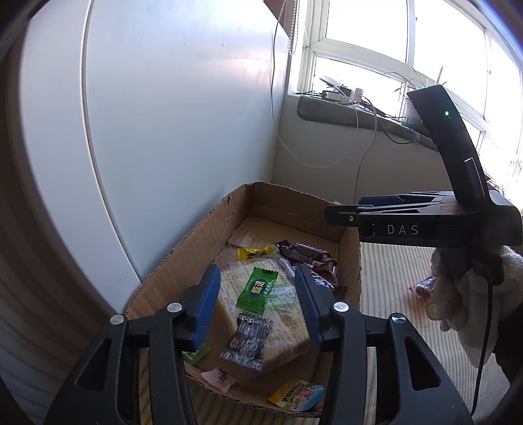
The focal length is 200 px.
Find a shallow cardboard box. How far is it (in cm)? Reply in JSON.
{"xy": [195, 242], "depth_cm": 20.6}
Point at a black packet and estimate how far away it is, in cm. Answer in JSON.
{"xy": [247, 340], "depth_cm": 12.6}
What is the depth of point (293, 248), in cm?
22.6
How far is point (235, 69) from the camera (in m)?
0.217
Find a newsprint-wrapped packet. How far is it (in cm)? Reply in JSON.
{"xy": [288, 323], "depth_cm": 15.4}
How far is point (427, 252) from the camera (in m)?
0.291
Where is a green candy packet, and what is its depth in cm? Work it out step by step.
Location: (257, 288)
Edges: (245, 285), (268, 294)
Size in the image = √((268 - 245)² + (294 - 285)²) = 25 px
Physical size ≈ 2.2 cm
Depth = focal length · physical size / size in the image = 200 · 2.2 / 25 = 17.6 cm
